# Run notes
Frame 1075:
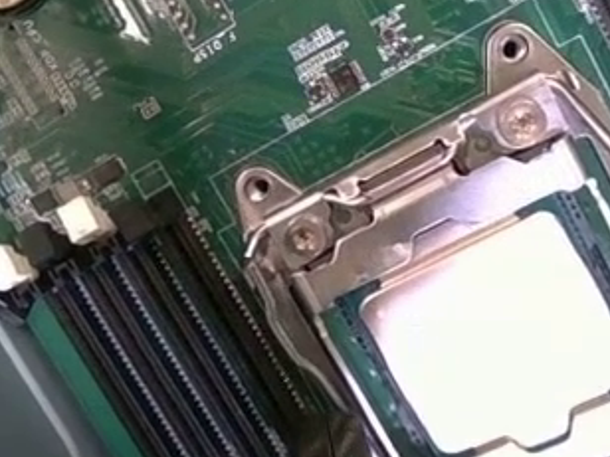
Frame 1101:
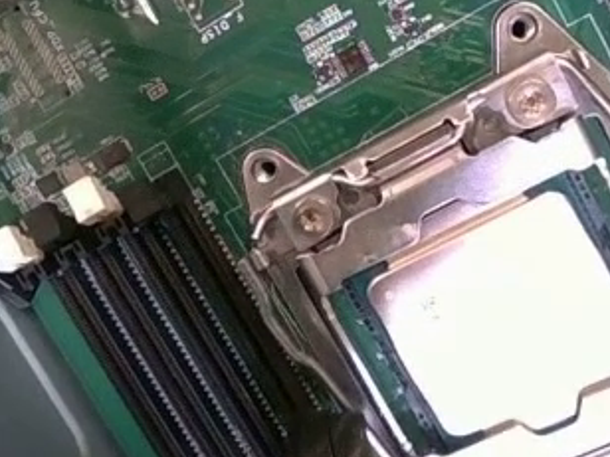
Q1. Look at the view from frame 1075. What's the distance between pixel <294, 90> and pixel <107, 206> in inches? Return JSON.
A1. {"answer_in": 1.9}

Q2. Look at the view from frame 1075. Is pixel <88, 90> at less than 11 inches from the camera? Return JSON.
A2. {"answer": true}

